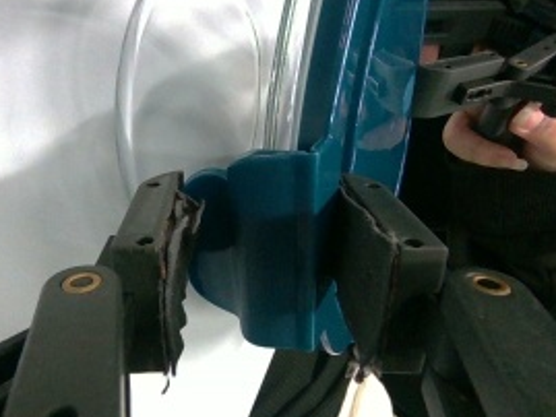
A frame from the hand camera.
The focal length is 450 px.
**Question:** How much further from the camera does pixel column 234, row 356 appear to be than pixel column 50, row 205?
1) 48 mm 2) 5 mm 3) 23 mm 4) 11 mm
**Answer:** 1)

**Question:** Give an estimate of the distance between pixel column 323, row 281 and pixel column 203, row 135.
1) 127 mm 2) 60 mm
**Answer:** 1)

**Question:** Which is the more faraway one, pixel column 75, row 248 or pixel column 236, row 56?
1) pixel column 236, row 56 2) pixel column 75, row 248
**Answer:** 1)

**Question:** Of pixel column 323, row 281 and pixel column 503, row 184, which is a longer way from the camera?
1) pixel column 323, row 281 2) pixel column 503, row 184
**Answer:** 2)

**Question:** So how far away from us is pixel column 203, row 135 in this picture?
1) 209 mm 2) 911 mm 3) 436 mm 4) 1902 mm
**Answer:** 1)

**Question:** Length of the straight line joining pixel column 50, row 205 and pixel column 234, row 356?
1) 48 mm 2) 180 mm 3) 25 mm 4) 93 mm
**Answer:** 4)

